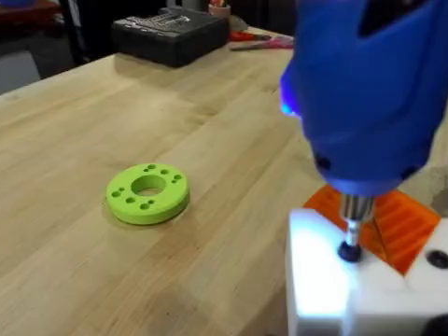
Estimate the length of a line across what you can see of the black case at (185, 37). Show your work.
True span: about 26.0 cm
Opposite edges: (113, 37), (228, 37)
Apparent span = 228 - 113 = 115 px
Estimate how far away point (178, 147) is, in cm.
48.6
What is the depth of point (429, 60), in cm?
10.2
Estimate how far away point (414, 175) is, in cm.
49.5
